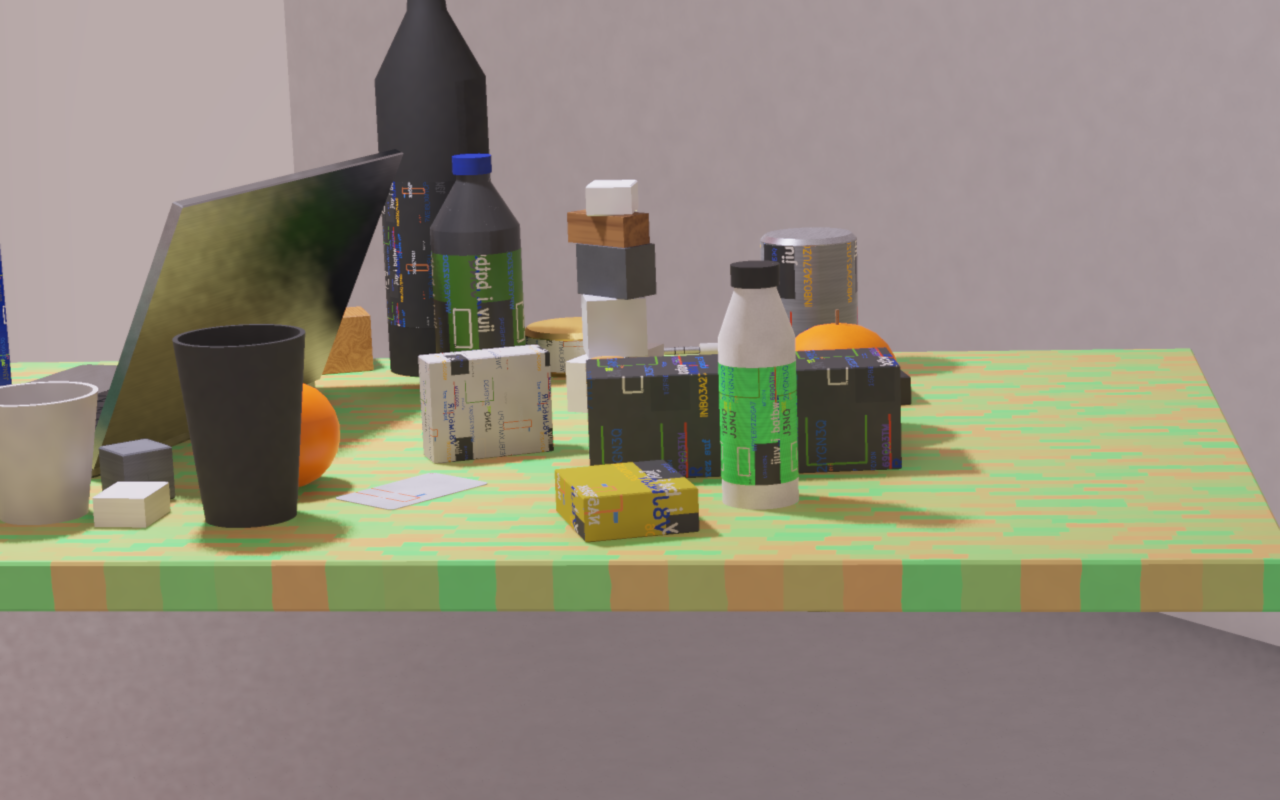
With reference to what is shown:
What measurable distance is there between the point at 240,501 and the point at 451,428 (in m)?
0.202

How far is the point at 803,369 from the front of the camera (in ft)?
5.359

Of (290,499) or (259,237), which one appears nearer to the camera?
(290,499)

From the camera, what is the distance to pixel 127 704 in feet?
13.401

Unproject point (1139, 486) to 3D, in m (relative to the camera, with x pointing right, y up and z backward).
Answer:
(0.310, -0.054, -1.580)

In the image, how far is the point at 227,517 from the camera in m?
1.555

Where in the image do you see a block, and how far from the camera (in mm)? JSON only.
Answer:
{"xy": [131, 504], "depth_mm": 1564}

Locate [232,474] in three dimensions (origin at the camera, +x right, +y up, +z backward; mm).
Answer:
(-247, -45, -1545)

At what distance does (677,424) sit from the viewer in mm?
1637

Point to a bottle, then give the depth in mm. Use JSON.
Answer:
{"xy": [757, 392], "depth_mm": 1542}

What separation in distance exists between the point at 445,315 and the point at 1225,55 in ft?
8.056

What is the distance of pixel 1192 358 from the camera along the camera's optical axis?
198.4 cm

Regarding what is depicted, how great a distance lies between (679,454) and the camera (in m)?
1.641

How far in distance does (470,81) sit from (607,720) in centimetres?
207.8

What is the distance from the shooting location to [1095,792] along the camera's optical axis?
11.629 ft

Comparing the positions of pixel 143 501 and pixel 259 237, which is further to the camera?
pixel 259 237

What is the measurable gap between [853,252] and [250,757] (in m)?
2.116

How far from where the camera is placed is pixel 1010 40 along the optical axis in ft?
14.722

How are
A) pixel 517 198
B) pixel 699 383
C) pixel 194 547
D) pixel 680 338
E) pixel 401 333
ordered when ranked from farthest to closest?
pixel 517 198, pixel 680 338, pixel 401 333, pixel 699 383, pixel 194 547
